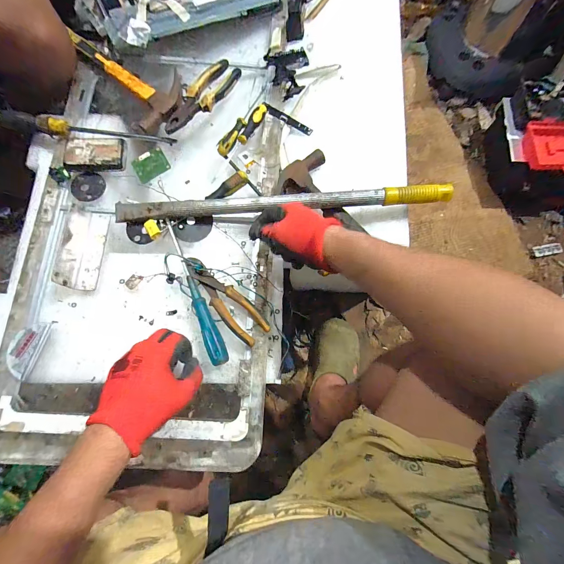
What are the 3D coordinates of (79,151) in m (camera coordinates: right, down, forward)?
(-0.346, -0.221, 0.484)

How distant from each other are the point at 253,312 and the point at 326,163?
31.7 cm

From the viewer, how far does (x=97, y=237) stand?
469mm

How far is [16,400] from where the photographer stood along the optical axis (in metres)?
0.401

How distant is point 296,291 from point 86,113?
1.872 ft

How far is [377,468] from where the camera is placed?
1.082 ft

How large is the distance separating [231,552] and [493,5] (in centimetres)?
140.8

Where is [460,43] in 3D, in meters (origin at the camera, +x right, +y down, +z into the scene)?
(0.568, -0.757, 0.941)

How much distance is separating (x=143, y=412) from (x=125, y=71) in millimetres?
597

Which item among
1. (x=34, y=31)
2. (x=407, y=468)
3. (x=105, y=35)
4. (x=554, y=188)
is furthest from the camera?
(x=554, y=188)

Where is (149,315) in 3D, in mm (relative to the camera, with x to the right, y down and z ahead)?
(-212, 53, 446)

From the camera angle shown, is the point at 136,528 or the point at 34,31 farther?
the point at 34,31

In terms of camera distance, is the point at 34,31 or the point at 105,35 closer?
the point at 34,31

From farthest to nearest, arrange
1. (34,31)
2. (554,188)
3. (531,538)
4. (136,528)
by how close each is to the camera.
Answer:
(554,188)
(34,31)
(136,528)
(531,538)

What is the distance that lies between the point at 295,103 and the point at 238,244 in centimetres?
31.7

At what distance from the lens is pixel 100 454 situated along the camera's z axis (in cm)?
26.8

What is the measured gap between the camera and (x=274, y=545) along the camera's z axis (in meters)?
0.269

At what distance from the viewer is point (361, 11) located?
624 millimetres

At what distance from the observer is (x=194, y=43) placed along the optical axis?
593 mm

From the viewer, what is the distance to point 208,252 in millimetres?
476

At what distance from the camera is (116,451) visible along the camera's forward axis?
0.902ft

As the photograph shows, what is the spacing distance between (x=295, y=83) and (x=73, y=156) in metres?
0.432

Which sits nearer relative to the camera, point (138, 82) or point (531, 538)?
point (531, 538)
